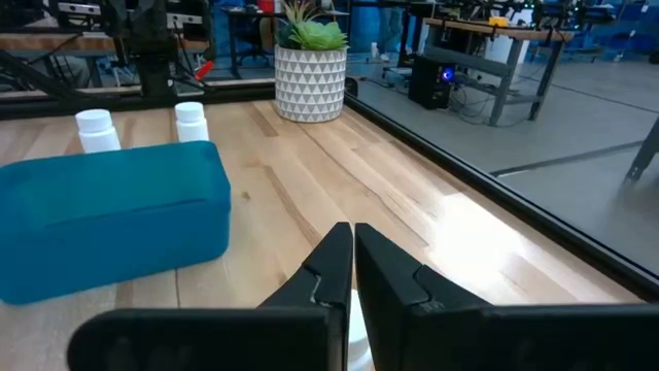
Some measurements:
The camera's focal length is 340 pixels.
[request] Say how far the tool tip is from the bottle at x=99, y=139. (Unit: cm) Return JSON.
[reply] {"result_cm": 42.8}
